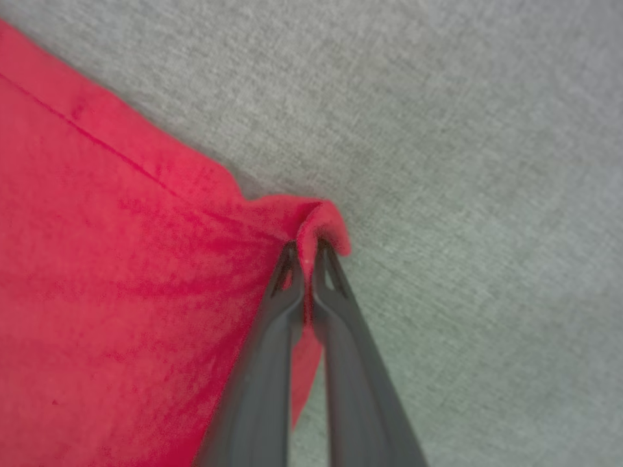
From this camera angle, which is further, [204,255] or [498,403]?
[498,403]

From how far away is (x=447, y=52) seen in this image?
89 mm

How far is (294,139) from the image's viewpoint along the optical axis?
8.9 cm

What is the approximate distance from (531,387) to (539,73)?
10.6cm

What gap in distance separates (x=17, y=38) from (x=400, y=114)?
0.103 m

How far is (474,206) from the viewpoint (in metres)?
0.098

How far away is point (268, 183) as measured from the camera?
9.0 centimetres

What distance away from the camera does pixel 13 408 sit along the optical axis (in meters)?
0.095

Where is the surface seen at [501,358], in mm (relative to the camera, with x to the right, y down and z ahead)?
(66, 43, 111)

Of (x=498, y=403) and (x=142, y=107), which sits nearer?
(x=142, y=107)

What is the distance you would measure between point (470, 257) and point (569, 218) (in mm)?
35

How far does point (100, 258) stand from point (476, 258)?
0.113 metres

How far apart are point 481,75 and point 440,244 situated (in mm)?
50

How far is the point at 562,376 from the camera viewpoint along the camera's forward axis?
115mm

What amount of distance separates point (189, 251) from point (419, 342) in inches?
3.11

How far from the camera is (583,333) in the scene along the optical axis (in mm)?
112

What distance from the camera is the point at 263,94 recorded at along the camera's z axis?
8.5 cm

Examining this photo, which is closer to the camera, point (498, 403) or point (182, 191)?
point (182, 191)

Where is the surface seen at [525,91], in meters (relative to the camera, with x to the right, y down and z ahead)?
(0.063, -0.042, 0.093)

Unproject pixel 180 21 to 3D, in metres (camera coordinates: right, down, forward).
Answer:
(-0.034, -0.056, 0.080)

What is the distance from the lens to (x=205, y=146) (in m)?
0.087
